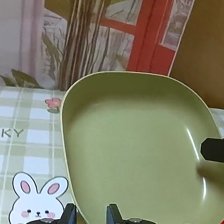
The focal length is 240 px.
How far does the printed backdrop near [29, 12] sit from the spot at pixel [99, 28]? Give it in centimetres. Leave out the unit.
14.6
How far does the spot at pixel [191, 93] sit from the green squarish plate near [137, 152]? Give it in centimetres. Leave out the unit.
7.8
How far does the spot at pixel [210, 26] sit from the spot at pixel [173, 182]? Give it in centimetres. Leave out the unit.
48.4
